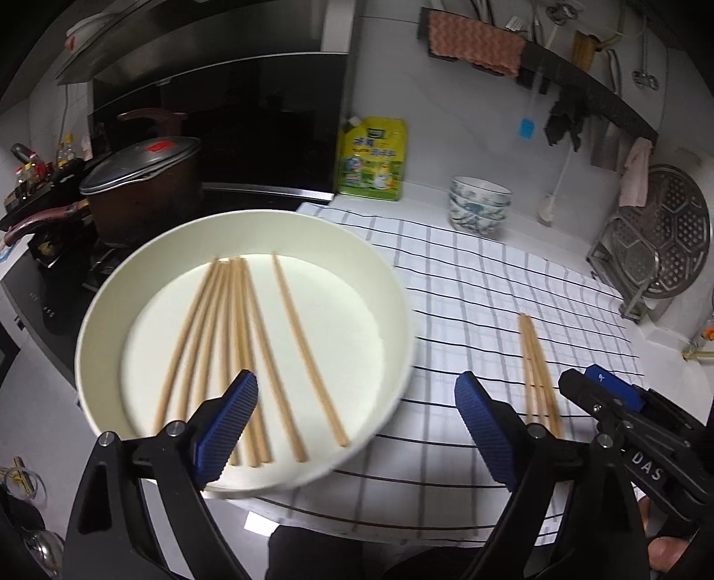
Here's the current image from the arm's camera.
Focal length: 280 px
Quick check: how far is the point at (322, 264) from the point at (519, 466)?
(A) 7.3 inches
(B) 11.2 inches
(B)
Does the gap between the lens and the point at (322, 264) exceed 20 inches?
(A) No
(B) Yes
(A)
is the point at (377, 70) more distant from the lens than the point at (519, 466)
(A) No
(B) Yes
(B)
